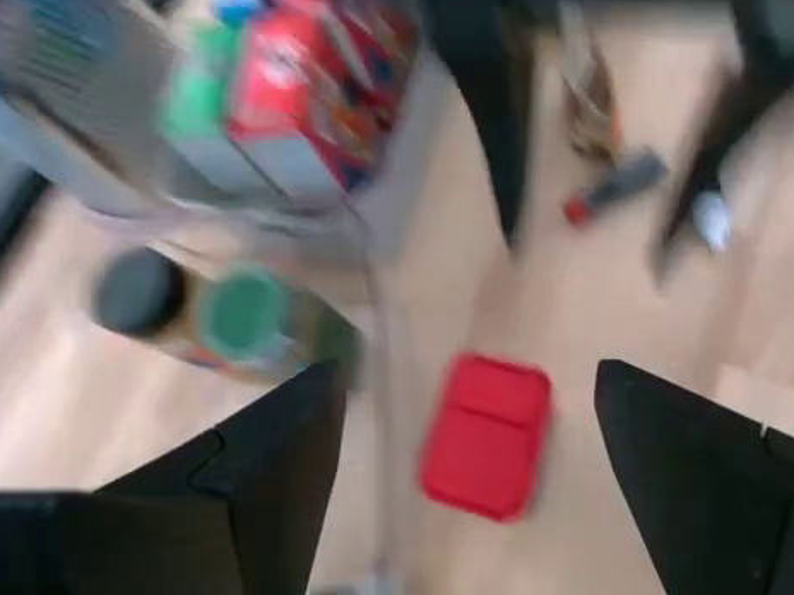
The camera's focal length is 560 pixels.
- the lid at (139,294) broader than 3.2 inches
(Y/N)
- N
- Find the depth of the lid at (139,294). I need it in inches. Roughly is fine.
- Roughly 10 inches
